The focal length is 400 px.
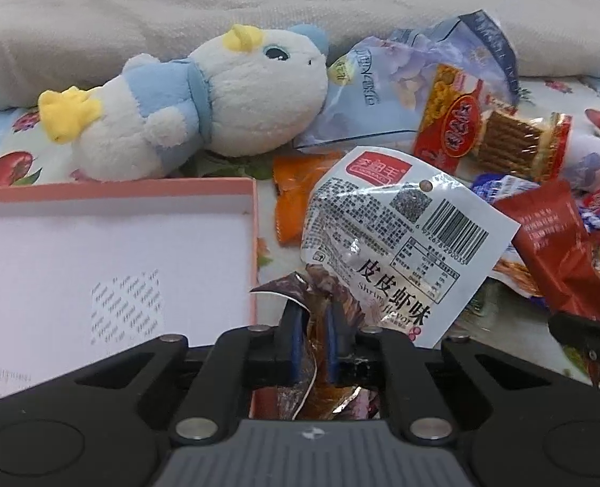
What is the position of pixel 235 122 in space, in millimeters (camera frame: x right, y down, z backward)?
(-49, -92, -291)

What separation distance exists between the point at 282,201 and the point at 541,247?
185 mm

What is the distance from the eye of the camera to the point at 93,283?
252 millimetres

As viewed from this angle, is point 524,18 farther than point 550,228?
Yes

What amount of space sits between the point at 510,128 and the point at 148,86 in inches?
12.12

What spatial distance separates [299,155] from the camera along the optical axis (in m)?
0.34

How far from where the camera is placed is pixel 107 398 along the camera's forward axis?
6.6cm

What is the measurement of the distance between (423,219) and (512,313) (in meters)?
0.12

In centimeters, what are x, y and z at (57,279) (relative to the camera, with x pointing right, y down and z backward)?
(-17.7, 2.9, -25.2)

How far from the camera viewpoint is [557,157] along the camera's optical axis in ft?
0.98

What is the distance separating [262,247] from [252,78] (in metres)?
0.13

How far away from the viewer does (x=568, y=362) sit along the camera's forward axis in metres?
0.22

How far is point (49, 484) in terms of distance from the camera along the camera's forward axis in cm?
4.2

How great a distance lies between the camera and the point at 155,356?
0.09m

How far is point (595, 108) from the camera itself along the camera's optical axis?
461 mm

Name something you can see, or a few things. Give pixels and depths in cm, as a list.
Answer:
- pale blue bag (385,96): 34.6 cm
- pretzel-stick pack (491,127): 31.2 cm
- shrimp-flavour snack packet (400,246): 19.2 cm
- grey blanket (262,0): 44.3 cm
- plush toy (208,107): 28.5 cm
- open pink box lid (192,256): 27.3 cm

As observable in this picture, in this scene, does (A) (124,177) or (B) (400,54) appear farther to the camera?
(B) (400,54)

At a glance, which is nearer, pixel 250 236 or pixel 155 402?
pixel 155 402
